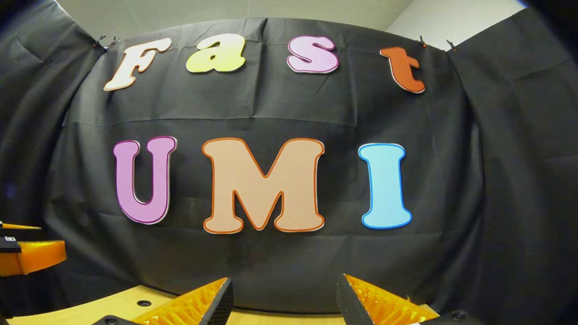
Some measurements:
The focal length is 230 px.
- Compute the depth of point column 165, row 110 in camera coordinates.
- approximately 65.8 cm
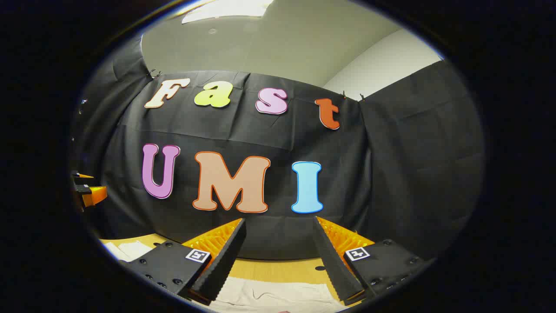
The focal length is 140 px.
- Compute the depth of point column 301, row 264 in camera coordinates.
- approximately 54.1 cm
